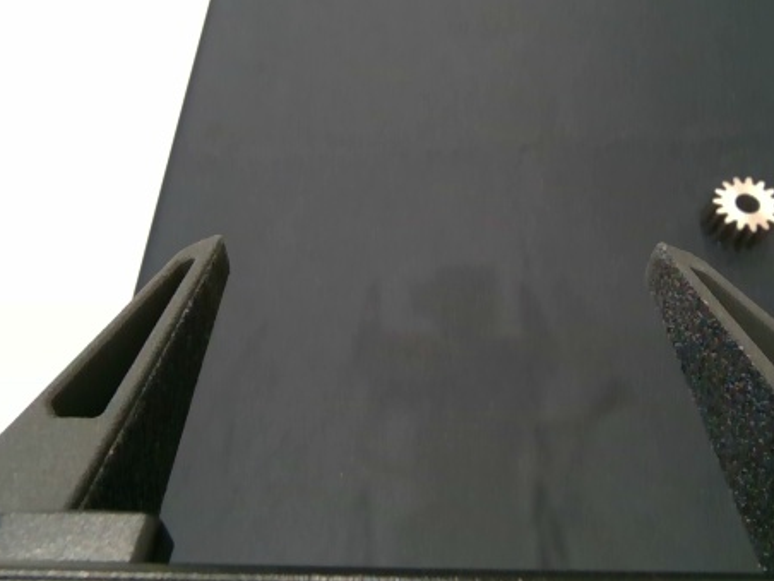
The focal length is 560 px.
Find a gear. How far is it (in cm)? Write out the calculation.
Position in the image: (744, 211)
Endpoints: (729, 241), (759, 182)
Apparent span = sqrt((759 - 729)^2 + (241 - 182)^2) = 66 px
True span: about 4.5 cm
Distance from the camera = focal length * true span / apparent span = 560 * 4.5 / 66 = 38.2 cm
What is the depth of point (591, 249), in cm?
39.7
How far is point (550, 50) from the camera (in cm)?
48.6
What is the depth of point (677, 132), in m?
0.431
